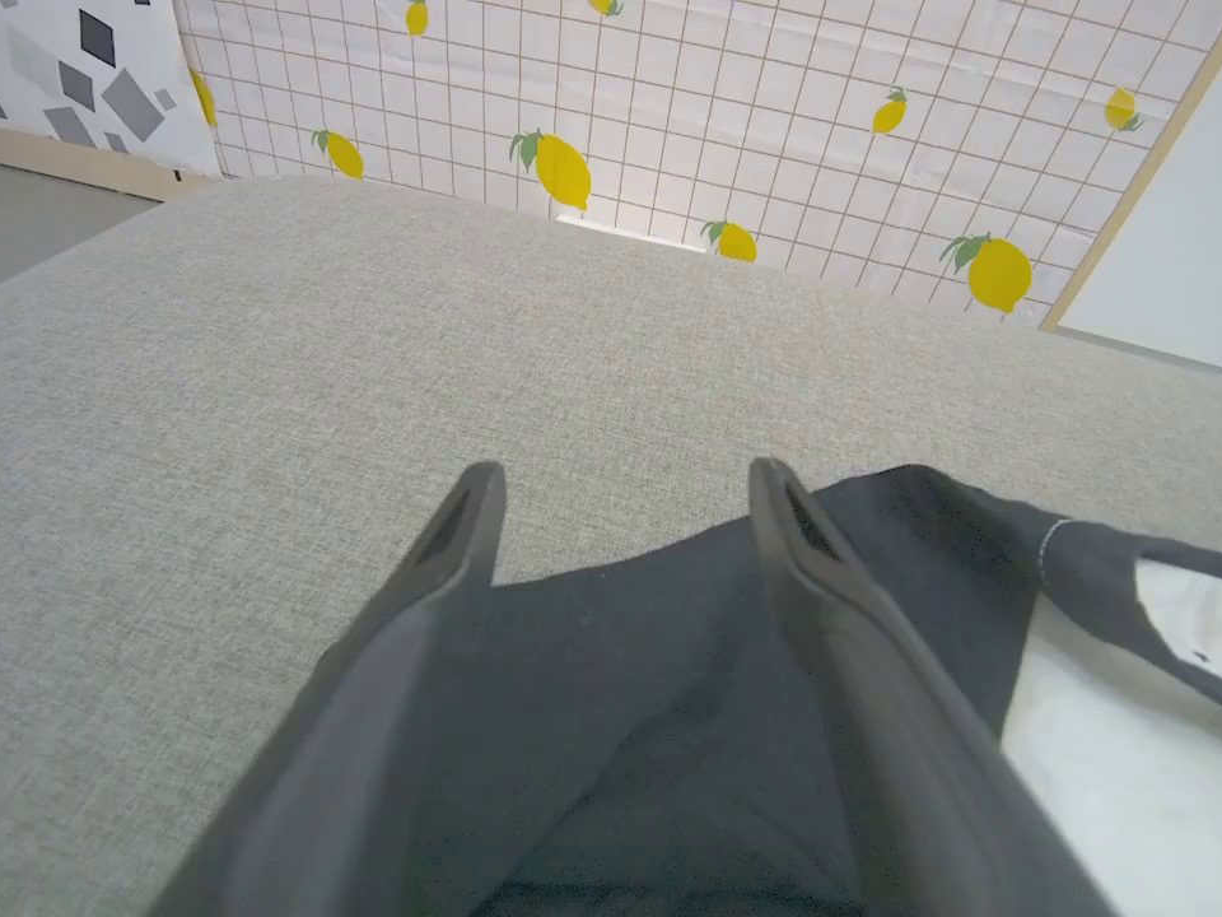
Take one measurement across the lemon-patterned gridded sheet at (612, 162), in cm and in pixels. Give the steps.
Actual size ~ 125.9 cm
Endpoints: (222, 162), (1142, 162)
Apparent size = 1142 - 222 = 920 px
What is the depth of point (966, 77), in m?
0.682
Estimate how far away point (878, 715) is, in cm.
7.2
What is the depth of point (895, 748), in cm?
6.8
